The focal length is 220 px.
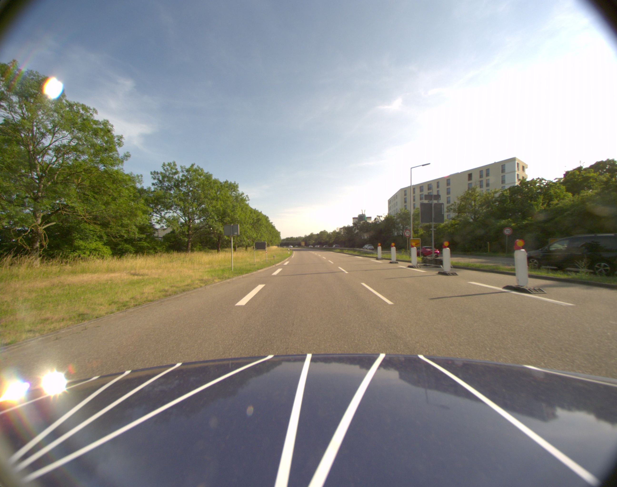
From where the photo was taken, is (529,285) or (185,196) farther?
(185,196)

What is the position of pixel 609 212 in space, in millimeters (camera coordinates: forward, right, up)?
(17298, 23886, 2656)

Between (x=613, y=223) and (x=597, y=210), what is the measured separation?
1448mm

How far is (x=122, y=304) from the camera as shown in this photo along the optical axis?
5.98 m

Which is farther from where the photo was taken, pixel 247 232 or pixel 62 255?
pixel 247 232

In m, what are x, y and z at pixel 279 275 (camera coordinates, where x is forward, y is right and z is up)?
(11.93, -1.67, -1.65)

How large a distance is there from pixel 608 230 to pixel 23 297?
113 ft

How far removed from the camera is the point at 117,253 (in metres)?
20.2

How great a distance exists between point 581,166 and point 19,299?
63.4m

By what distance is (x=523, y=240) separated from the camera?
22725mm

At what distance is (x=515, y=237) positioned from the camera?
23.5 metres

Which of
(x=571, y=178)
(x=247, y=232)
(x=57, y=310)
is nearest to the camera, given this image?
(x=57, y=310)

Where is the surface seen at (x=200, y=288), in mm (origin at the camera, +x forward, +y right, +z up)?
(8176, -4121, -1601)

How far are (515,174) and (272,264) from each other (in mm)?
70005

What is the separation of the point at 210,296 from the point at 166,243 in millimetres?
31759

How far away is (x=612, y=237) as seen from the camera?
17405 millimetres

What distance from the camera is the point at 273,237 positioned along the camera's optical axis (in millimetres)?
79429

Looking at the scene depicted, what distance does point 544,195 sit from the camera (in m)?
26.9

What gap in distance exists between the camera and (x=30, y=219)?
1055cm

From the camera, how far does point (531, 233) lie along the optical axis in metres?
22.2

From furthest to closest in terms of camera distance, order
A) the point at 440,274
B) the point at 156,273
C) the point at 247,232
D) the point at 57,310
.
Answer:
the point at 247,232
the point at 156,273
the point at 440,274
the point at 57,310

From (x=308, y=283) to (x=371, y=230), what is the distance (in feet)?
180

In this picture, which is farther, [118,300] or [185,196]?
[185,196]
